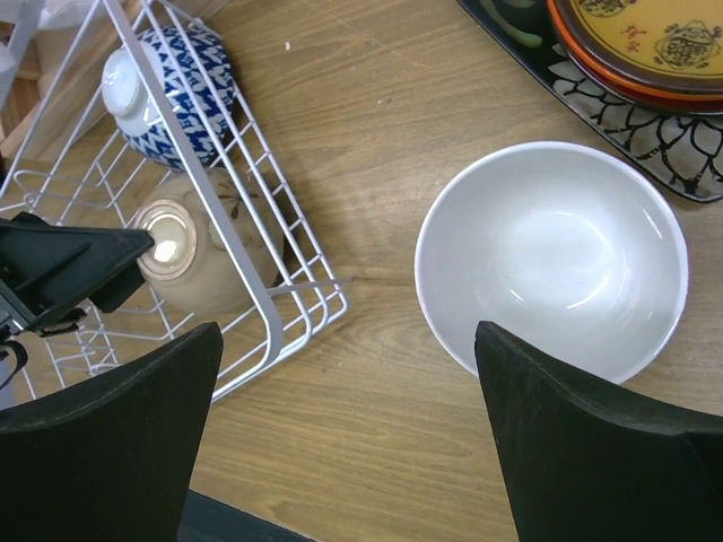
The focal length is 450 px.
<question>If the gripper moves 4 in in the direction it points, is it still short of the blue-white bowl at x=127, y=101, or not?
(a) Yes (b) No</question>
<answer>a</answer>
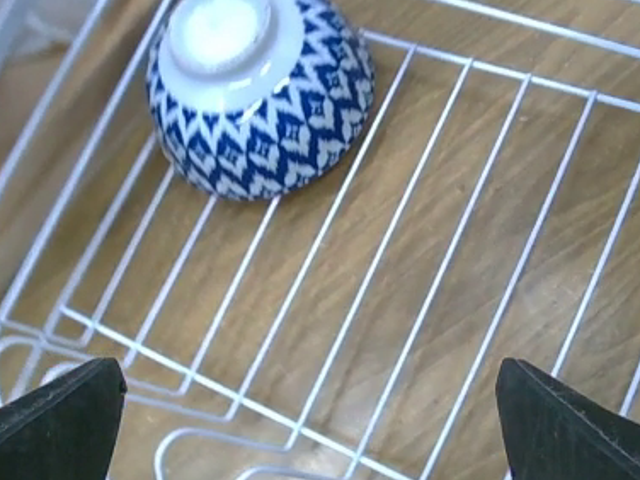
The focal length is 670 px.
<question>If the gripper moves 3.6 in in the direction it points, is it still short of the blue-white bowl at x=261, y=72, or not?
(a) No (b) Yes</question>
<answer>b</answer>
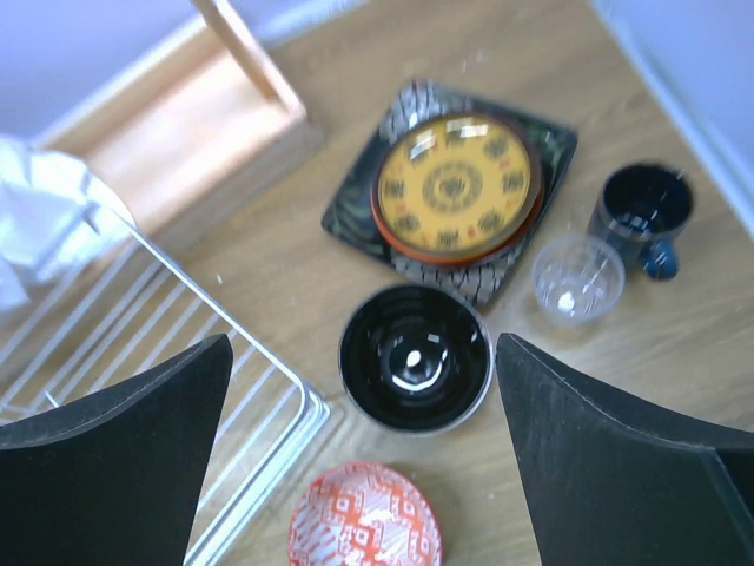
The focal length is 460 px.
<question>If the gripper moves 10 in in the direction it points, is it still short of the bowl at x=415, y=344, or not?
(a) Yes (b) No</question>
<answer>b</answer>
